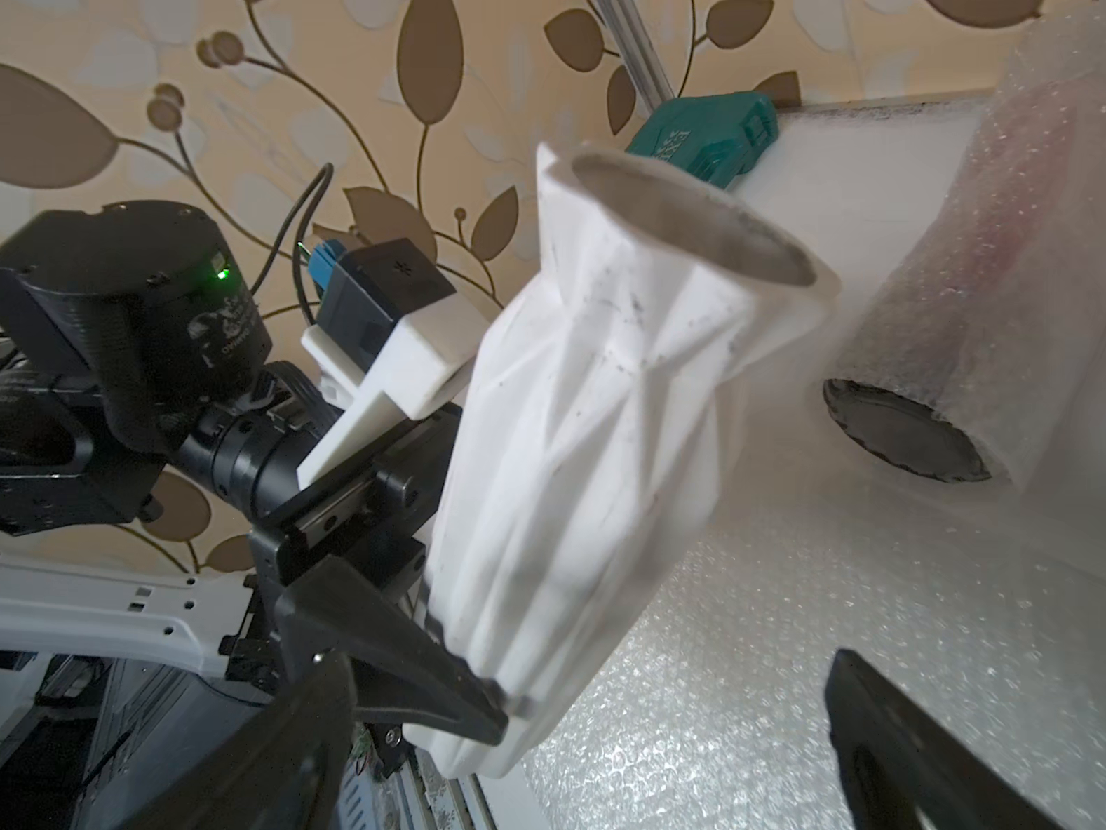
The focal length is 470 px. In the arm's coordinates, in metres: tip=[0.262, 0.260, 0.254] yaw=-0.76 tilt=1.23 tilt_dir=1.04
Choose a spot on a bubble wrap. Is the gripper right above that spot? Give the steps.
Bubble wrap: pixel (980, 331)
Where the gripper would land: (826, 780)
Error right in the picture ≈ 0.145 m
Error up in the picture ≈ 0.172 m
Picture right, in the arm's axes = (cos(yaw), sin(yaw)) = (cos(-0.76), sin(-0.76)) = (0.725, -0.689)
Picture up, in the arm's axes = (-sin(yaw), cos(yaw)) = (0.689, 0.725)
Move = error right × picture right + error up × picture up = 0.145 × (0.725, -0.689) + 0.172 × (0.689, 0.725) = (0.224, 0.025) m
New position = tip + move = (0.262, 0.260) + (0.224, 0.025) = (0.486, 0.285) m
Length of the move = √(0.224² + 0.025²) = 0.225 m
Lined up (within 0.02 m)? 0.225 ≥ 0.02, so no
